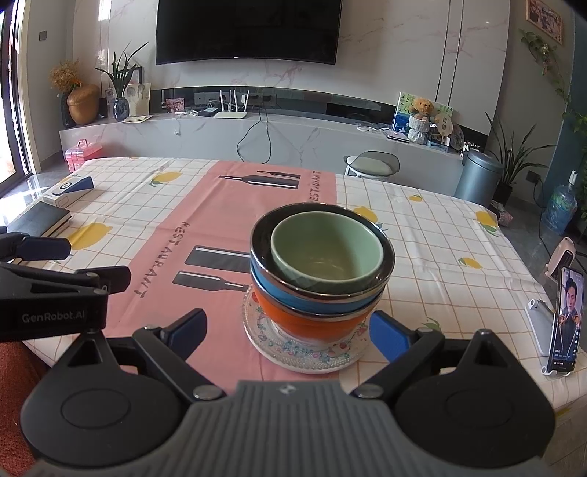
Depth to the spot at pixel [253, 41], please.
about 1330 mm
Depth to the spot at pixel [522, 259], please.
about 1171 mm
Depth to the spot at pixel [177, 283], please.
about 334 mm
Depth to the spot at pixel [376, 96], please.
about 1530 mm
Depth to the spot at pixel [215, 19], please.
about 1240 mm
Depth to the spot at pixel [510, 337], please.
about 287 mm
